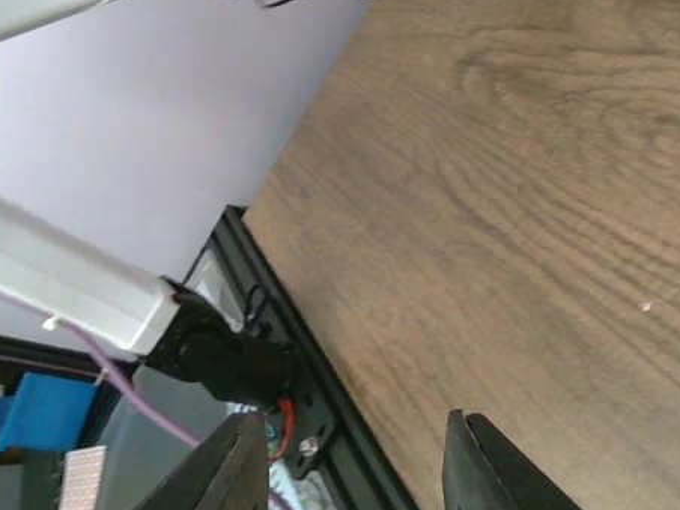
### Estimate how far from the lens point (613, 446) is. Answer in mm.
322 mm.

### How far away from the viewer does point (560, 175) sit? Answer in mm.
400 mm.

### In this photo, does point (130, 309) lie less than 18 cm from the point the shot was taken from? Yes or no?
No.

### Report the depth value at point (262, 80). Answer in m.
0.731 m.

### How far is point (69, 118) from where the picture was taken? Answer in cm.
66.2 cm.

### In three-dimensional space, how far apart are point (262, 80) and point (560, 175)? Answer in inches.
17.5 in.

